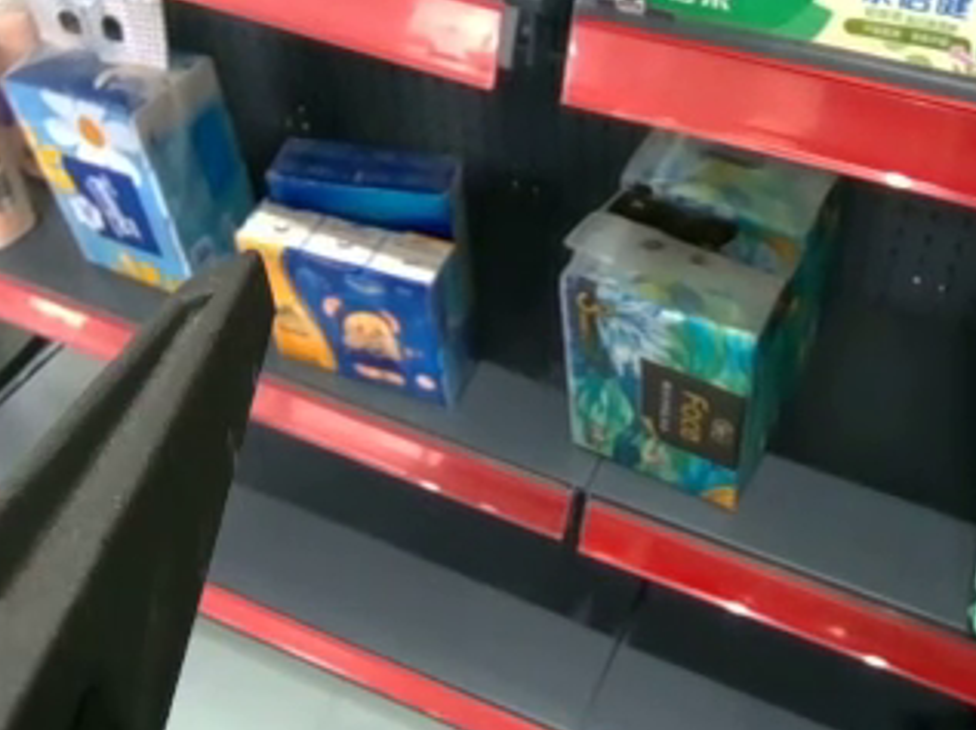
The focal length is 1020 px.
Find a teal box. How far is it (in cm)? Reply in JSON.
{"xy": [130, 127], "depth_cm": 67.0}
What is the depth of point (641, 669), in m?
0.921
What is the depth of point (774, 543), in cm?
66.3
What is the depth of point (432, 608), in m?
0.943
